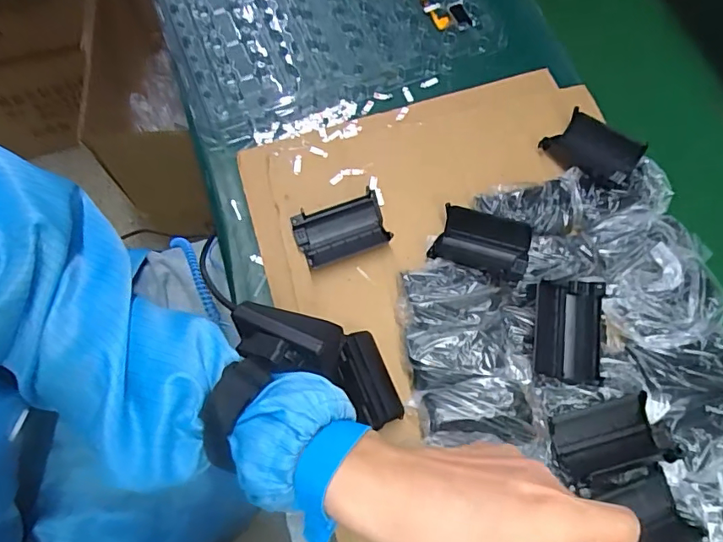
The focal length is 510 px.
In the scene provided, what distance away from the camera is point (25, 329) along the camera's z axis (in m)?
0.312

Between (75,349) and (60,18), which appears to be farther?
(60,18)

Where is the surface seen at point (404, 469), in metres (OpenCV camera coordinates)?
(0.022, 0.102, 0.260)

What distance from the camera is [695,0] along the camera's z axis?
1.166 metres

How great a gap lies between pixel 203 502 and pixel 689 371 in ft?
1.333

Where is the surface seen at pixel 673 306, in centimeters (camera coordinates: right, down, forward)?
(22.8, 2.6, 37.0)

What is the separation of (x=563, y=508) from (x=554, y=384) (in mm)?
118

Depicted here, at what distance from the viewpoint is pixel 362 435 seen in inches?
10.97

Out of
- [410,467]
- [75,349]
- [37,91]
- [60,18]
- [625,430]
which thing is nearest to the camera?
[410,467]

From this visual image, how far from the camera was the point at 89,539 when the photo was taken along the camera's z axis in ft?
1.284

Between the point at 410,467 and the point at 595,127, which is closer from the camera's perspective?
the point at 410,467

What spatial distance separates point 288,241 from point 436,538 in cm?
25.4

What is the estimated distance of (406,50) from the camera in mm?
480

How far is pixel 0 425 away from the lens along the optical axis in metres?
0.308

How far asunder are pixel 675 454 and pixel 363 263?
24.6 cm

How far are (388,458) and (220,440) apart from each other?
9.4 centimetres

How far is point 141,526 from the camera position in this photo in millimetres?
416

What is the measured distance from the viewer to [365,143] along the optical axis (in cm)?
45.5

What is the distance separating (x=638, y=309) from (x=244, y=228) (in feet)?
1.028

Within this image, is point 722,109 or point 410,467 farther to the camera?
point 722,109

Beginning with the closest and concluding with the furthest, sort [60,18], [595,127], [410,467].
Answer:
1. [410,467]
2. [595,127]
3. [60,18]

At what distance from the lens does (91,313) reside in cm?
31.2

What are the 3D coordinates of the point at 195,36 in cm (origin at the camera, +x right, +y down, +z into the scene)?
(-16.1, -22.8, 49.2)
